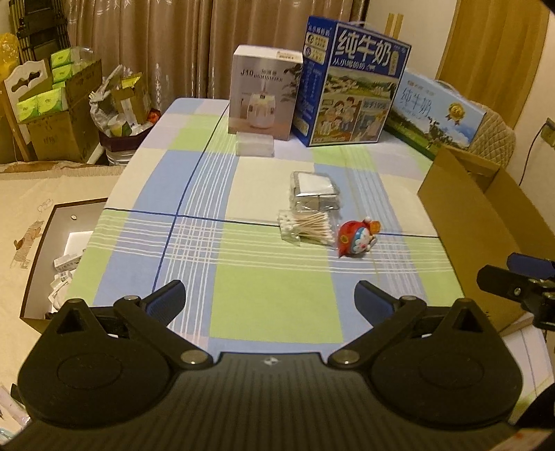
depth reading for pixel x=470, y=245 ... 0.31 metres
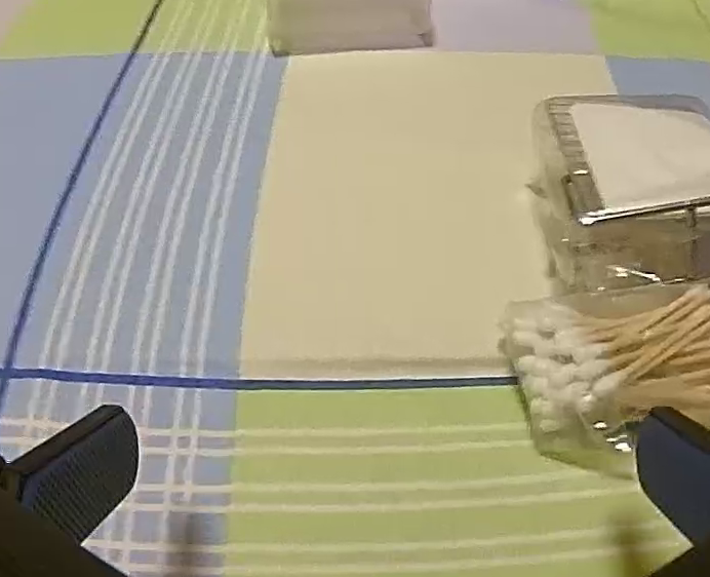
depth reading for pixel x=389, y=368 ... 0.22 metres
